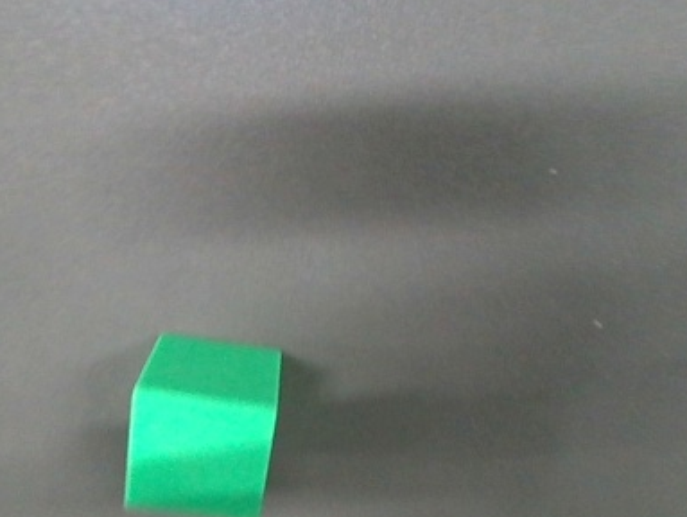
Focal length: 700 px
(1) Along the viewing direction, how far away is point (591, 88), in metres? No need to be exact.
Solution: 0.18 m
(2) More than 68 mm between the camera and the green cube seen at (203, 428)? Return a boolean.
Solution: true
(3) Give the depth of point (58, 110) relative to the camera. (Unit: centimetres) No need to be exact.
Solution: 17 cm
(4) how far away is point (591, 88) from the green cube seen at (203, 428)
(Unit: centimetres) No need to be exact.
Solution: 13 cm
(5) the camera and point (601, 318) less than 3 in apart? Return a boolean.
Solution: false
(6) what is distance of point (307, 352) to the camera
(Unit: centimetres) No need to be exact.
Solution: 20 cm
